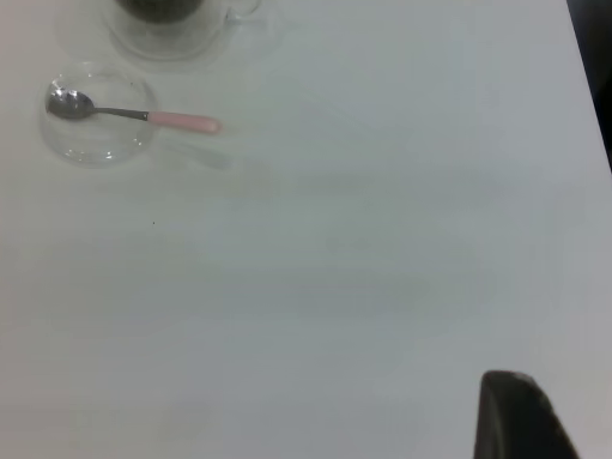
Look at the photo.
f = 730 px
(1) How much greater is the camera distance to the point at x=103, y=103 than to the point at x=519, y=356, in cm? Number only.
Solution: 7.7
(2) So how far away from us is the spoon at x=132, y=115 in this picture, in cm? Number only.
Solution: 54.8
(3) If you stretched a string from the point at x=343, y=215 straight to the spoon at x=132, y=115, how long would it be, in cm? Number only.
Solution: 17.7
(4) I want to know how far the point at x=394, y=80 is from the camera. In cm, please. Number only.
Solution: 57.8
